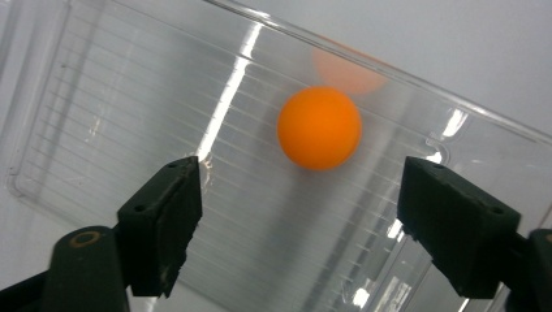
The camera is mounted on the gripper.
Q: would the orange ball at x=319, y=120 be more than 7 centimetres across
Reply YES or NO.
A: NO.
